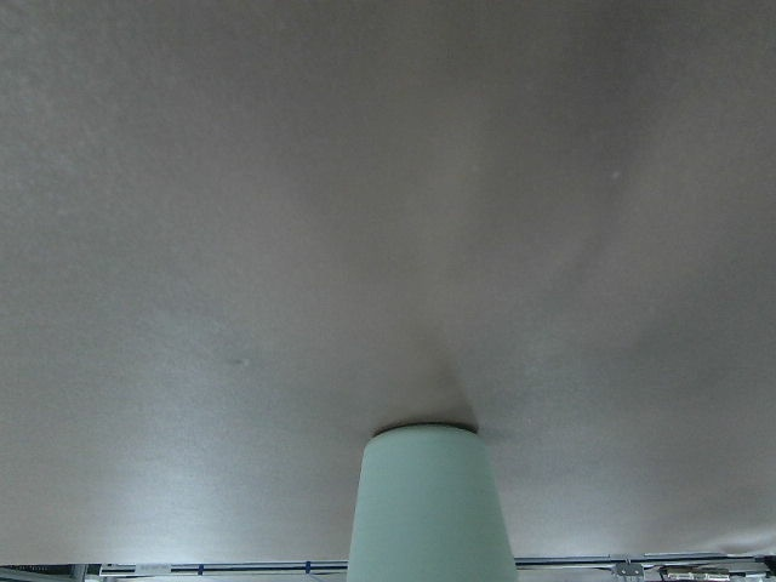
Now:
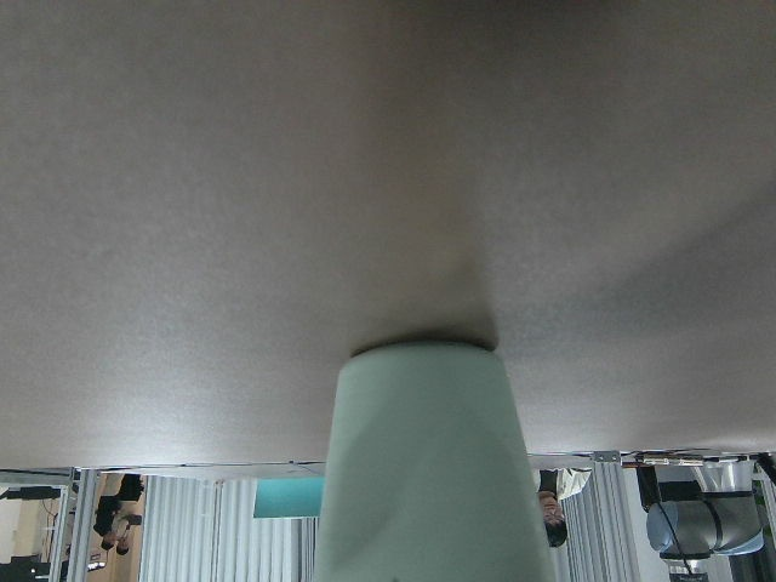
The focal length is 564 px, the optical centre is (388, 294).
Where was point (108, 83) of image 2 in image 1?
[277, 288]
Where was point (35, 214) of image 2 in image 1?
[214, 340]
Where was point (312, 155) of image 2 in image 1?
[359, 314]
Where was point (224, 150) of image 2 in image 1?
[319, 312]
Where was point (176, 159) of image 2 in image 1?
[295, 316]
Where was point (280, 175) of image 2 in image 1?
[343, 322]
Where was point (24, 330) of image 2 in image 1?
[161, 411]
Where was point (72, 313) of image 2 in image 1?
[199, 399]
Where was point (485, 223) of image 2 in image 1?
[450, 345]
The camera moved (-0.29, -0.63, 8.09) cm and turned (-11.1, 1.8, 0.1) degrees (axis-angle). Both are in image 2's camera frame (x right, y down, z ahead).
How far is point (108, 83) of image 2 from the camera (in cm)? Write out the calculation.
Same point in image 1: (277, 288)
Lens distortion: small
Corrected for the turn = (277, 288) rotated by (11.1, -1.8, -0.1) degrees = (256, 177)
Parallax in x = 256 - 108 = 148 px
Pixels from centre = 256 - 388 = -132 px
Depth = (focal length · move right - pixels from centre · move ahead) / parallax = (564 · (-0.29) - (-132) · 8.09) / 148 = (-163.56 - (-1067.88)) / 148 = 904.32 / 148 = 6.1 cm
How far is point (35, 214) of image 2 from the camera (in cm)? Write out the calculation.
Same point in image 1: (214, 340)
Lens distortion: small
Corrected for the turn = (214, 340) rotated by (11.1, -1.8, -0.1) degrees = (194, 231)
Parallax in x = 194 - 35 = 159 px
Pixels from centre = 194 - 388 = -194 px
Depth = (focal length · move right - pixels from centre · move ahead) / parallax = (564 · (-0.29) - (-194) · 8.09) / 159 = (-163.56 - (-1569.46)) / 159 = 1405.9 / 159 = 8.8 cm
